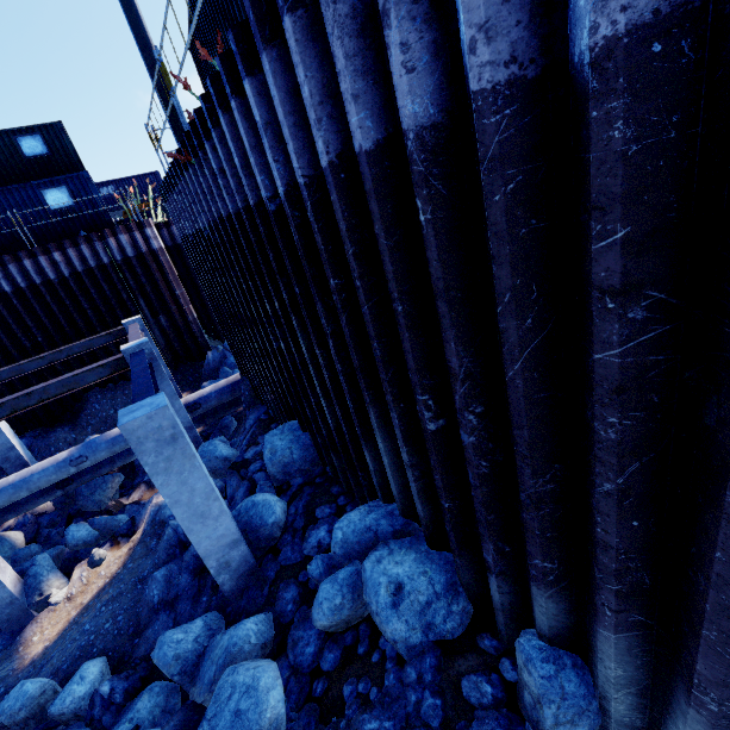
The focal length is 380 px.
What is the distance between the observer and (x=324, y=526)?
622cm

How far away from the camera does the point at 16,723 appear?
5.60 m

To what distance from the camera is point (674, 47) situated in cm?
115

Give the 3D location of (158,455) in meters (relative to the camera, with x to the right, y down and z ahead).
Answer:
(-2.71, 1.20, 4.99)

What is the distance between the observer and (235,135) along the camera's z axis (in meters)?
4.18

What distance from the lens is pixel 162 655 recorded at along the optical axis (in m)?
5.28

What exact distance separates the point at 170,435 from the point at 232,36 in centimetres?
433

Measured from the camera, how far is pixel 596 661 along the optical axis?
2688mm

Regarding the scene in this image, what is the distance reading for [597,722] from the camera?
2.87m

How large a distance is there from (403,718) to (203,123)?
689 centimetres

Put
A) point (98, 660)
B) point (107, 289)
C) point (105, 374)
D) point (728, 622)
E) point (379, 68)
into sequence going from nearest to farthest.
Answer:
point (728, 622), point (379, 68), point (98, 660), point (105, 374), point (107, 289)

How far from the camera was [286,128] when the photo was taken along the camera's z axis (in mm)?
3090

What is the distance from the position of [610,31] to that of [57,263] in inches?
768

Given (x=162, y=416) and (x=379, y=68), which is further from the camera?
(x=162, y=416)

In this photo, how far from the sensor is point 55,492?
35.8 ft

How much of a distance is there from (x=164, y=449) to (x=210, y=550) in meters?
1.81

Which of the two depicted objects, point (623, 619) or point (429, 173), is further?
point (623, 619)

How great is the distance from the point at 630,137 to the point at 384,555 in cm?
442

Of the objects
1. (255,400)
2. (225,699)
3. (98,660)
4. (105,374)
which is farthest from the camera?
(255,400)

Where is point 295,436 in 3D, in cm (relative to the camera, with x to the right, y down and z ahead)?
(-141, 146, 771)

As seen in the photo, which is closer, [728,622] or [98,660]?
[728,622]

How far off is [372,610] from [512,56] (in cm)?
475

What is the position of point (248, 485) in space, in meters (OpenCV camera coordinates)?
(-2.41, 2.50, 7.82)
